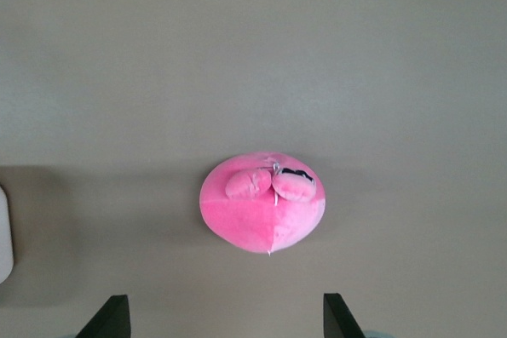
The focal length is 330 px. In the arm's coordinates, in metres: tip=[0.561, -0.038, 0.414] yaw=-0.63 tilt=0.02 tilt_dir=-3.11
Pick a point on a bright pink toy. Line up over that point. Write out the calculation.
Bright pink toy: at (262, 202)
Where the gripper would land: (242, 198)
Gap right in the picture ≈ 0.026 m
Gap up in the picture ≈ -0.003 m
Picture right, in the arm's axes = (cos(yaw), sin(yaw)) = (cos(-0.63), sin(-0.63)) = (0.808, -0.589)
Picture up, in the arm's axes = (-sin(yaw), cos(yaw)) = (0.589, 0.808)
Move = gap right × picture right + gap up × picture up = 0.026 × (0.808, -0.589) + (-0.003) × (0.589, 0.808) = (0.019, -0.018) m
New position = tip + move = (0.561, -0.038) + (0.019, -0.018) = (0.580, -0.056) m
Length of the move = √(0.019² + (-0.018)²) = 0.026 m
Lined up to begin with (within 0.02 m)? 0.026 ≥ 0.02, so no
